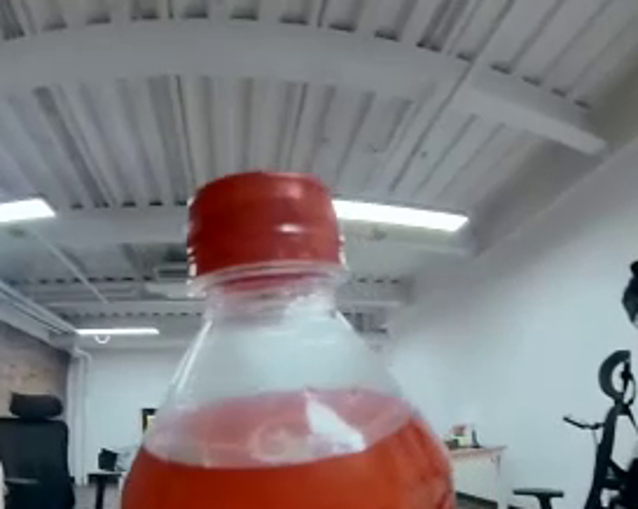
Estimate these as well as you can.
[request] The point at (x=555, y=342) and the point at (x=435, y=262): which of them is farther from the lens?
[reply] The point at (x=435, y=262)
[request] How far is the point at (x=414, y=262) from me, looking through this camera?
[reply] 4.4 meters
[request] Say the depth of the point at (x=480, y=246).
[reply] 3.4 meters
